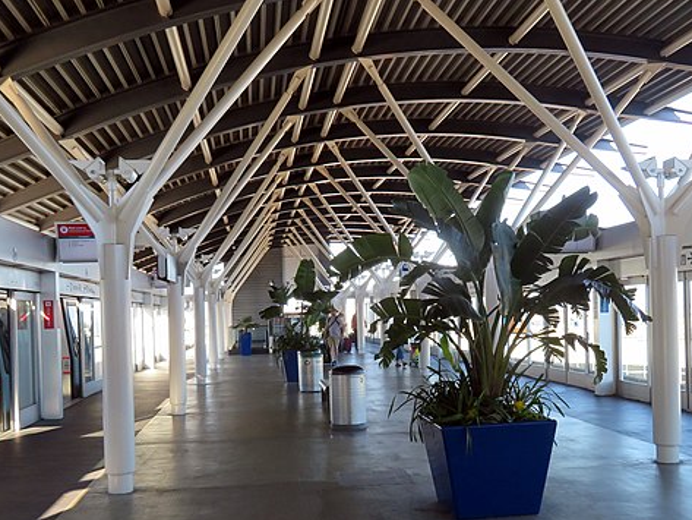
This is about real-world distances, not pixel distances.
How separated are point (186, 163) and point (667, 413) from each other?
38.3 feet

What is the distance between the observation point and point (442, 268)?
25.0ft

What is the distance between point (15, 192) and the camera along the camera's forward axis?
1321cm

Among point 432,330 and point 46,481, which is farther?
point 46,481

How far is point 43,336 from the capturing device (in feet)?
50.5

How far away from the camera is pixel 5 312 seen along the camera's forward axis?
14.2 metres

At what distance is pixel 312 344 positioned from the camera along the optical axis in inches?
859

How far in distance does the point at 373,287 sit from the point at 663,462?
35.2 meters

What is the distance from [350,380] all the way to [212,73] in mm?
6148

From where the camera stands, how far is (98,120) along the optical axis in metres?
11.1

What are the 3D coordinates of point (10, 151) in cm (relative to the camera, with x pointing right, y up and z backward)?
(-461, 147, -1039)

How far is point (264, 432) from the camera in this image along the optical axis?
12.8 m

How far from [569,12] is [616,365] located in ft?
29.5

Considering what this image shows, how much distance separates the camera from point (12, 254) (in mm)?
13398

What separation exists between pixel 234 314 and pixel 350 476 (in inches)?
1966

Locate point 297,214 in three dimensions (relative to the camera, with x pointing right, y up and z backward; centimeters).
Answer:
(-265, 245, -4095)

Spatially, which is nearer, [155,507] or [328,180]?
[155,507]

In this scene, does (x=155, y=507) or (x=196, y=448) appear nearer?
(x=155, y=507)

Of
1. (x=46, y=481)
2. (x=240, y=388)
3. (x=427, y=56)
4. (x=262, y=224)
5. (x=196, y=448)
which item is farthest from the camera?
(x=262, y=224)

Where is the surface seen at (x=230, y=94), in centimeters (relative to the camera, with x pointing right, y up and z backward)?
(-153, 219, -1004)

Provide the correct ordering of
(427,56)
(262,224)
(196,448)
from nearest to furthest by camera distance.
(196,448), (427,56), (262,224)

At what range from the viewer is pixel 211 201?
24.4 meters

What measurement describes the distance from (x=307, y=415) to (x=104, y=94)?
7378 millimetres
